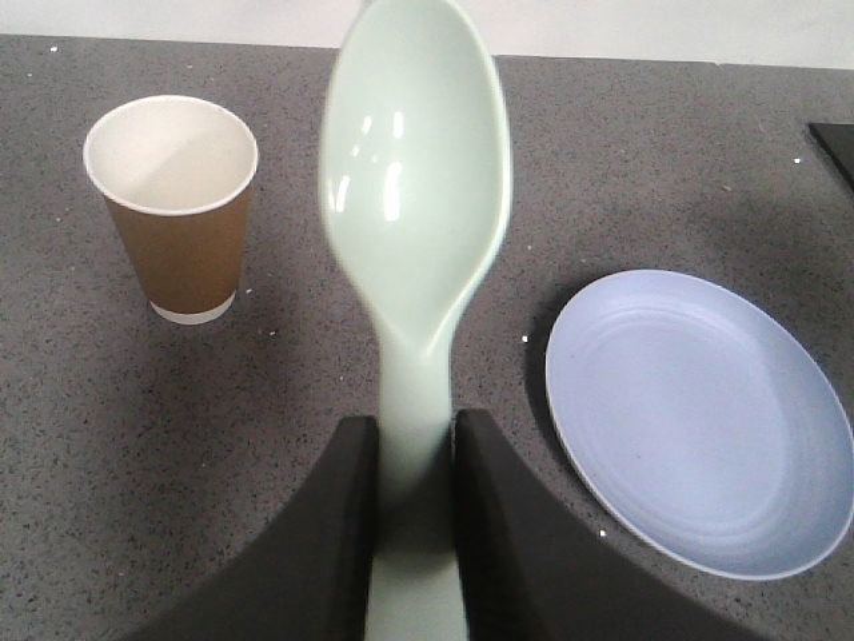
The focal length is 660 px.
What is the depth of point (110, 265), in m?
0.458
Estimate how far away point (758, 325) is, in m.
0.505
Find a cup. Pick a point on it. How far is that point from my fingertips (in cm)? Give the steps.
Where the fingertips would meet: pixel (415, 456), depth ≈ 12.0 cm
Cup: pixel (170, 160), depth ≈ 40.5 cm
Forward = object depth − fingertip depth = 40.5 − 12.0 = 28.5 cm
Right of the fingertips ≈ -14.9 cm
Down from the fingertips ≈ -11.0 cm
Distance = √(forward² + right² + down²) = √(28.5² + (-14.9)² + (-11.0)²) = 34.0 cm
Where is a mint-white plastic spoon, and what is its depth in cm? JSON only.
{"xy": [416, 183], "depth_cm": 13.3}
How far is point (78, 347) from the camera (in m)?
0.420
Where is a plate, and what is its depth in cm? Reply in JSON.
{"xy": [701, 423], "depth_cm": 46.7}
